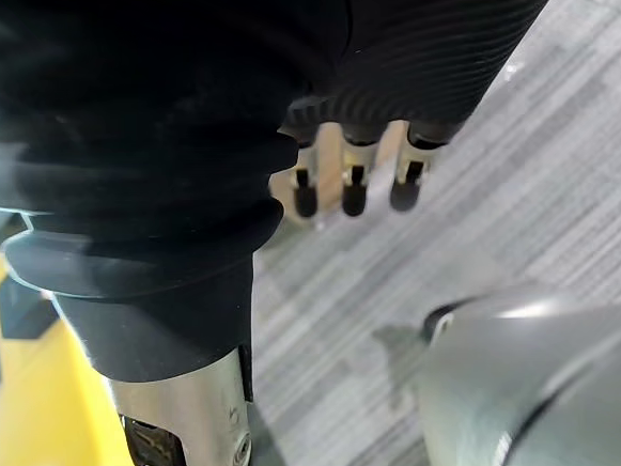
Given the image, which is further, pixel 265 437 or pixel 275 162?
pixel 265 437

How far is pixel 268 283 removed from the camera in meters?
0.61

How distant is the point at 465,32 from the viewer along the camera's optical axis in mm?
68

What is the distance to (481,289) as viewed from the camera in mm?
483

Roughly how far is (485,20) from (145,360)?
94mm

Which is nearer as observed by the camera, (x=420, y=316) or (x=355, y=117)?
(x=355, y=117)

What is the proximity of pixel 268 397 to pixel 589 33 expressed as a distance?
0.81m

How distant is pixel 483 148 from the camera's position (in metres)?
0.54

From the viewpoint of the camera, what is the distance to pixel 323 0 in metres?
0.05

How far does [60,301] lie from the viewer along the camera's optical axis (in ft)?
0.18

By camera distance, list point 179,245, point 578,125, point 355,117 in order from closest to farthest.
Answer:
point 179,245 → point 355,117 → point 578,125

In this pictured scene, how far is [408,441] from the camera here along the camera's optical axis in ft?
1.53

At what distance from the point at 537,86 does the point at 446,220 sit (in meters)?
0.27

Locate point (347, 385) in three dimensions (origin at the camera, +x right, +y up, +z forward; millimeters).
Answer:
(61, -250, 516)

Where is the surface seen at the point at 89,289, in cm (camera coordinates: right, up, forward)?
(-3.5, -0.9, 5.0)

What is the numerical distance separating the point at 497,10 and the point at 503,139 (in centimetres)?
55.7

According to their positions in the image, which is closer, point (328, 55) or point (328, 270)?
point (328, 55)

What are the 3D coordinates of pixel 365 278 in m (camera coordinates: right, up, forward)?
(0.094, -0.079, 0.551)

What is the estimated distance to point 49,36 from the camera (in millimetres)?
37

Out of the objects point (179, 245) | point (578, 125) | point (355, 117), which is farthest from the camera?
point (578, 125)

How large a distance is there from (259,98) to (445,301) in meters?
0.51

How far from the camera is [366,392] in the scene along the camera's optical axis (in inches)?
19.79

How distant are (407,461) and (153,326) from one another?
0.54 meters
